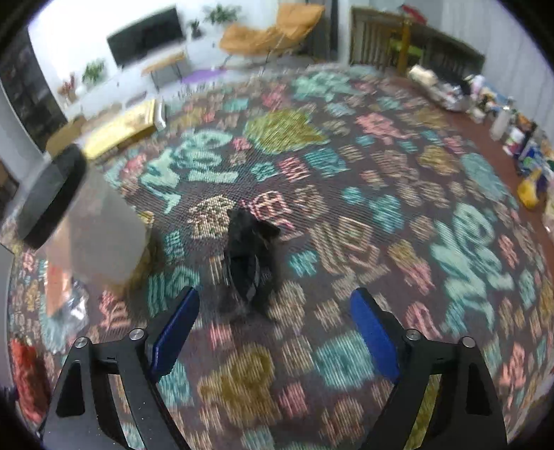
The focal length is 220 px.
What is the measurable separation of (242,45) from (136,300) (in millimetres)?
1773

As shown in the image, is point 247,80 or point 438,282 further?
point 247,80

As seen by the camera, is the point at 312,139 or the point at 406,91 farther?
the point at 406,91

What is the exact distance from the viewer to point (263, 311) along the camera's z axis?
0.15 metres

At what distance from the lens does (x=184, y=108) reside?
323mm

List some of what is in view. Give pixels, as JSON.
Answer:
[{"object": "black lid", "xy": [53, 195]}]

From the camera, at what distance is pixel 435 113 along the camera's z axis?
288 mm

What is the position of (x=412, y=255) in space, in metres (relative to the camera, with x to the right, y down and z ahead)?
(0.119, 0.026, 0.162)

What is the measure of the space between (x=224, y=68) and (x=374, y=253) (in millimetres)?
2326

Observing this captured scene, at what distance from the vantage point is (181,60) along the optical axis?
5.550ft

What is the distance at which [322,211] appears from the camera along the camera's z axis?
0.19 meters

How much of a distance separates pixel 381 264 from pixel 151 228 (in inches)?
8.57

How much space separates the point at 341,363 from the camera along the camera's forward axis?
0.13 m

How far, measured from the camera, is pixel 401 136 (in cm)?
24.6

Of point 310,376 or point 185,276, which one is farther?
point 185,276

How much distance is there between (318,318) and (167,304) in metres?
0.12

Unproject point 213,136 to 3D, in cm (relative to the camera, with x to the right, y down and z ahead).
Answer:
(-8.3, -11.7, 26.4)

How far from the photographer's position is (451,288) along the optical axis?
141 millimetres
